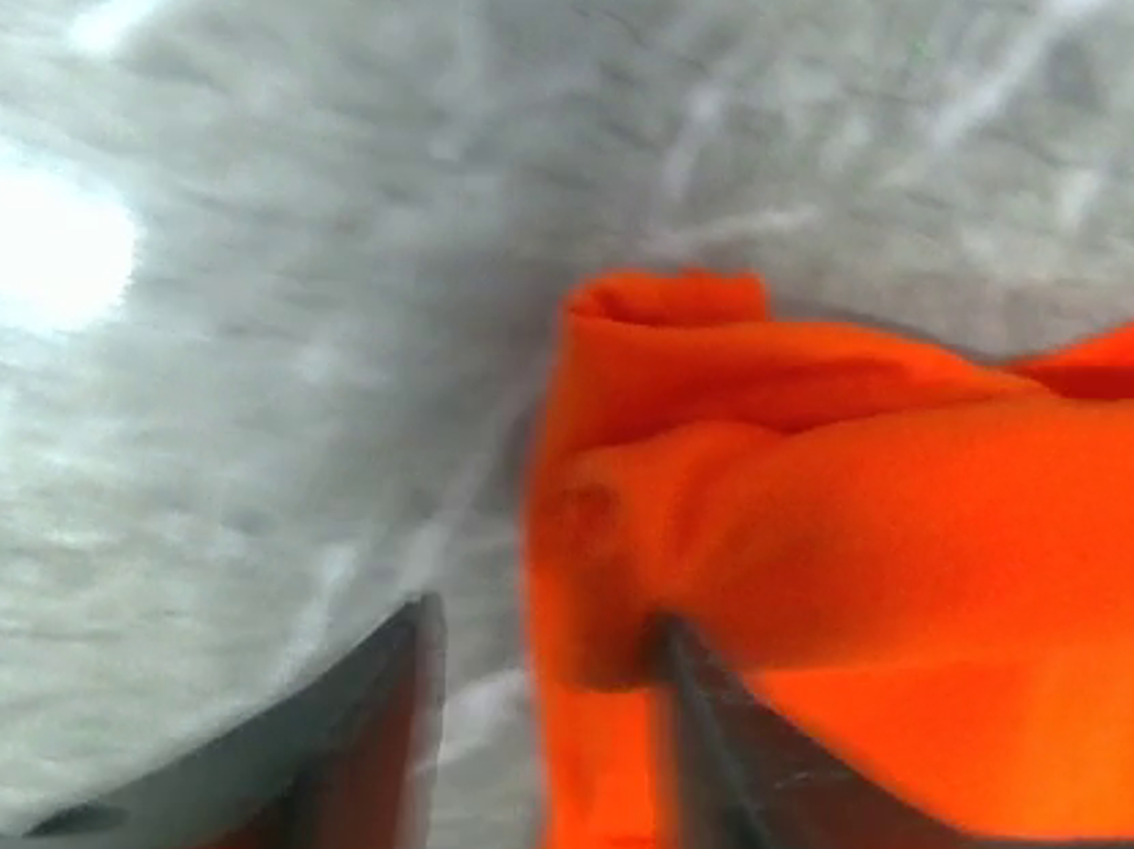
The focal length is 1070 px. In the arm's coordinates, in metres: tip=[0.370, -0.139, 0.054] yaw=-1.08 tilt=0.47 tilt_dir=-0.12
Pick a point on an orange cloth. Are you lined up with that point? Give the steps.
Orange cloth: at (1127, 580)
Spot straight below the gripper: (486, 490)
Offset right in the picture ≈ 0.109 m
Offset up in the picture ≈ -0.016 m
Picture right, in the arm's axes = (cos(yaw), sin(yaw)) = (cos(-1.08), sin(-1.08)) = (0.471, -0.882)
Picture up, in the arm's axes = (-sin(yaw), cos(yaw)) = (0.882, 0.471)
Move = offset right × picture right + offset up × picture up = 0.109 × (0.471, -0.882) + (-0.016) × (0.882, 0.471) = (0.037, -0.104) m
Goal = tip + move = (0.370, -0.139) + (0.037, -0.104) = (0.407, -0.243) m
Distance to move = √(0.037² + (-0.104)²) = 0.110 m
Lined up (within 0.02 m)? 0.110 ≥ 0.02, so no
